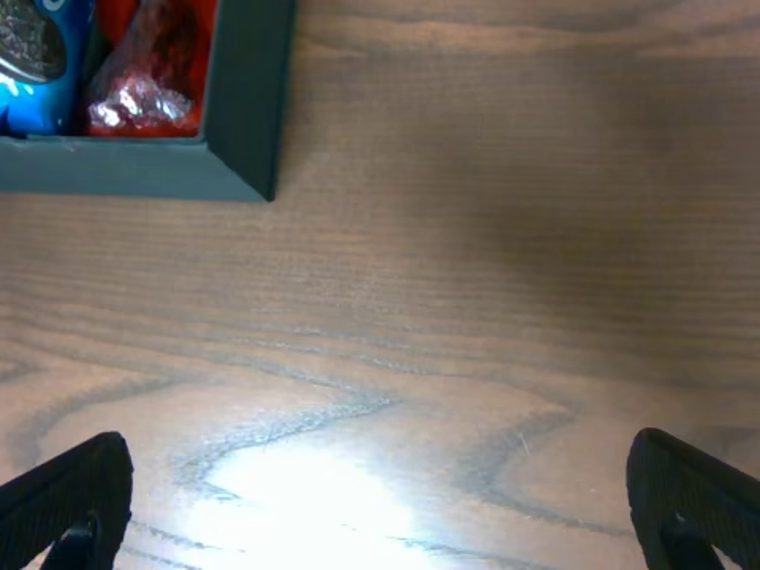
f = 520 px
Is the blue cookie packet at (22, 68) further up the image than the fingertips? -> Yes
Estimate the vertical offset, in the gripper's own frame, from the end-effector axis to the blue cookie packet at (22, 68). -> 6.4 cm up
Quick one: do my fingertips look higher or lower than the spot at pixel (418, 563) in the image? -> Higher
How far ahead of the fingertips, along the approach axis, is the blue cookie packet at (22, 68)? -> 16.1 cm
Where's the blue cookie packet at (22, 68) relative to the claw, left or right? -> Left
